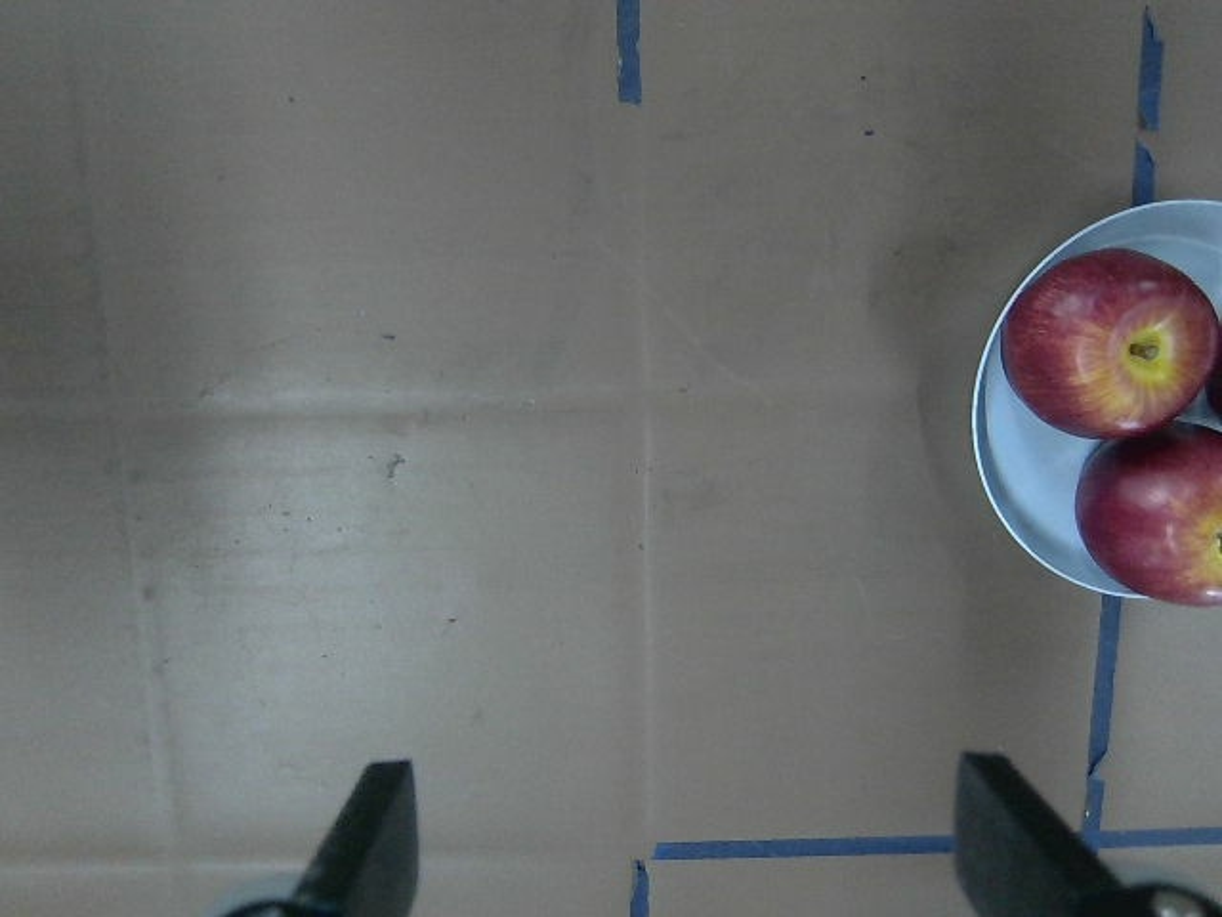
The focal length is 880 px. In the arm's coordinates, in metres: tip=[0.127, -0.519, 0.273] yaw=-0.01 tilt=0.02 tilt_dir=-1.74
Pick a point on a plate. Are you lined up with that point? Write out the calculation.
Plate: pixel (1028, 463)
Spot straight below the gripper: (643, 517)
Gap right in the image ≈ 0.181 m
Gap up in the image ≈ 0.026 m
Image right, in the arm's axes = (cos(yaw), sin(yaw)) = (cos(-0.01), sin(-0.01)) = (1.000, -0.010)
Image up, in the arm's axes = (-sin(yaw), cos(yaw)) = (0.010, 1.000)
Move = gap right × image right + gap up × image up = 0.181 × (1.000, -0.010) + 0.026 × (0.010, 1.000) = (0.181, 0.024) m
Target = tip + move = (0.127, -0.519) + (0.181, 0.024) = (0.308, -0.495) m
Distance to move = √(0.181² + 0.024²) = 0.183 m
Lined up (within 0.02 m)? 0.183 ≥ 0.02, so no
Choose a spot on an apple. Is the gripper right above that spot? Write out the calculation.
Apple: pixel (1110, 339)
Spot straight below the gripper: (643, 517)
Gap right in the image ≈ 0.182 m
Gap up in the image ≈ 0.083 m
Image right, in the arm's axes = (cos(yaw), sin(yaw)) = (cos(-0.01), sin(-0.01)) = (1.000, -0.010)
Image up, in the arm's axes = (-sin(yaw), cos(yaw)) = (0.010, 1.000)
Move = gap right × image right + gap up × image up = 0.182 × (1.000, -0.010) + 0.083 × (0.010, 1.000) = (0.183, 0.081) m
Target = tip + move = (0.127, -0.519) + (0.183, 0.081) = (0.310, -0.438) m
Distance to move = √(0.183² + 0.081²) = 0.200 m
Lined up (within 0.02 m)? 0.200 ≥ 0.02, so no
